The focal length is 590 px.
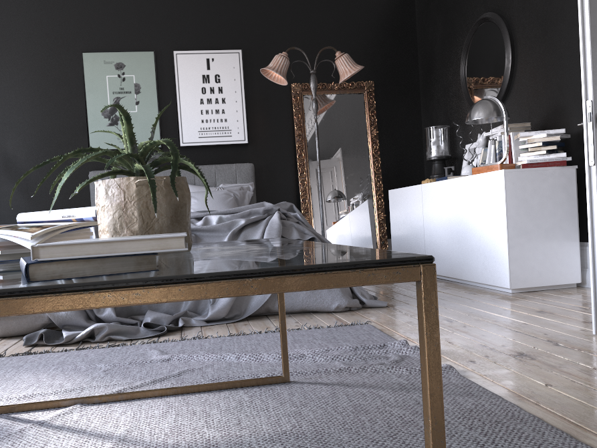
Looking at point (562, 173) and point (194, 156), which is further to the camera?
point (194, 156)

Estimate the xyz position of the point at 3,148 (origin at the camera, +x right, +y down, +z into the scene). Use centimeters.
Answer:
(-316, -81, 631)

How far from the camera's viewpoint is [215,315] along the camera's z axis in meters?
3.73

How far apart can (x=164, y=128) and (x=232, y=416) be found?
17.0 feet

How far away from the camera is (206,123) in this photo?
21.9 ft

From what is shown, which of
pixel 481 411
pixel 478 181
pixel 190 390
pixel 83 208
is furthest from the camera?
pixel 478 181

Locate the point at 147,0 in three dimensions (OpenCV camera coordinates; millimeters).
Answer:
(-1672, -2470, 6599)

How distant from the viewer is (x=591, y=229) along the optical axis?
2768 mm

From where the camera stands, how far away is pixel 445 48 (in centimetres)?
646

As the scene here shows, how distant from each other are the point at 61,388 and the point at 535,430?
1.78 meters

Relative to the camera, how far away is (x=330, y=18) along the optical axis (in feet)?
22.9

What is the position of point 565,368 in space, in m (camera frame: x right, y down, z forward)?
(1.02, 0.55, 2.27)

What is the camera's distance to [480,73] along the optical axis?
570cm

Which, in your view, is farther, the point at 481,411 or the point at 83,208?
the point at 481,411

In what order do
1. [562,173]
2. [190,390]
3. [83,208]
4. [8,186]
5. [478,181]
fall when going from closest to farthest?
[83,208] < [190,390] < [562,173] < [478,181] < [8,186]

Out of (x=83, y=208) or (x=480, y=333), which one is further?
(x=480, y=333)

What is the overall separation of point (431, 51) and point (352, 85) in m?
0.95

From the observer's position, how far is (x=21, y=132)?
6.34 metres

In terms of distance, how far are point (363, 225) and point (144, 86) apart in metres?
2.90

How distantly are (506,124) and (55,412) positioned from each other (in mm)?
3668

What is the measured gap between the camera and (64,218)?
5.67 ft

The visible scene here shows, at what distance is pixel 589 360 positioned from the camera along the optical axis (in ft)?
7.74

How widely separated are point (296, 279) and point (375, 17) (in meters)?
6.81
